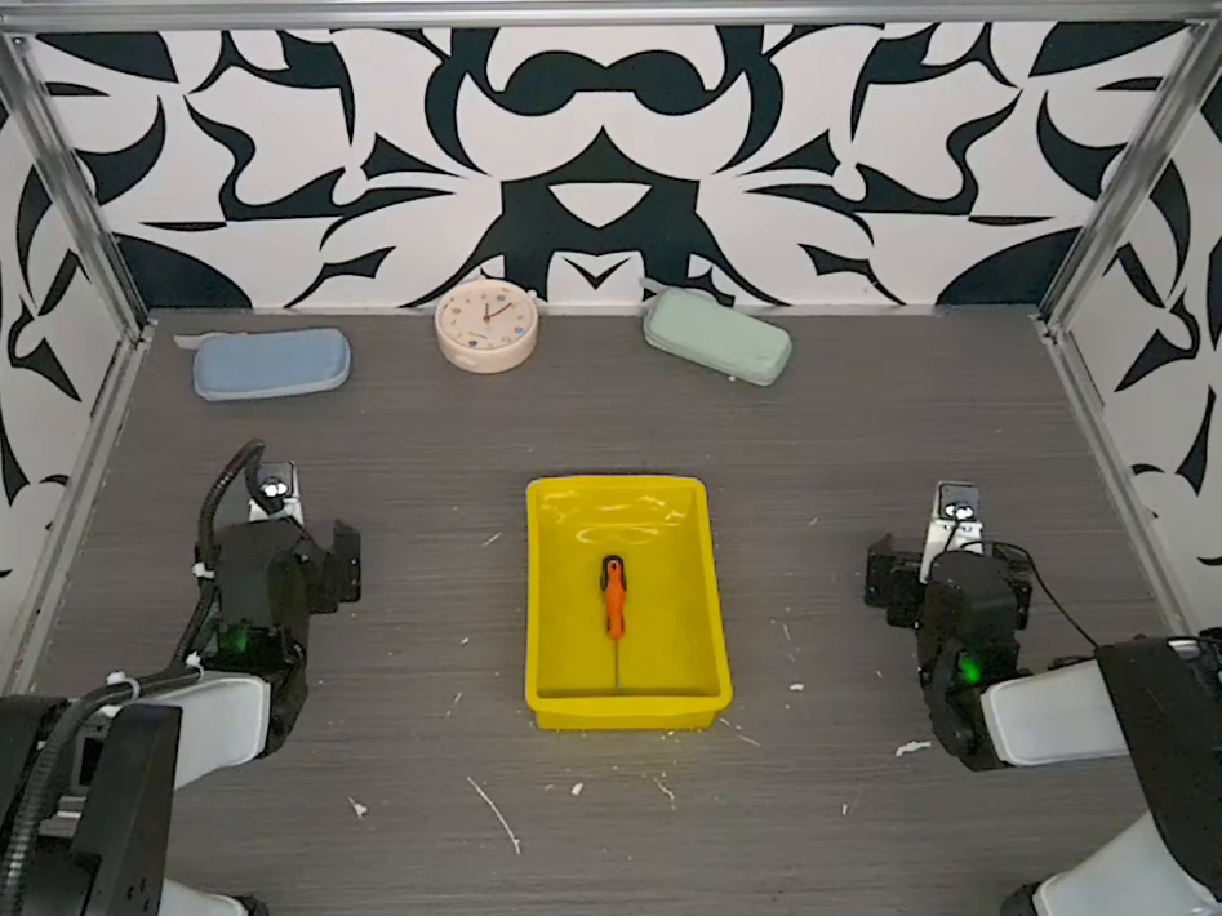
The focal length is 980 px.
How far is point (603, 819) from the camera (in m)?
0.853
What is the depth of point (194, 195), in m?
1.147
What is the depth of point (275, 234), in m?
1.186
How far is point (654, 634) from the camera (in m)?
0.945
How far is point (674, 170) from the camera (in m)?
1.133
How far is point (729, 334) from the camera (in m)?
1.197
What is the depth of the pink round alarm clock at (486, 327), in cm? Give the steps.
Endpoints: (435, 327), (538, 327)
Real size: about 12.6 cm
Size in the image = 538 - 435 = 103 px
Depth = focal length * real size / size in the image = 980 * 12.6 / 103 = 119.9 cm
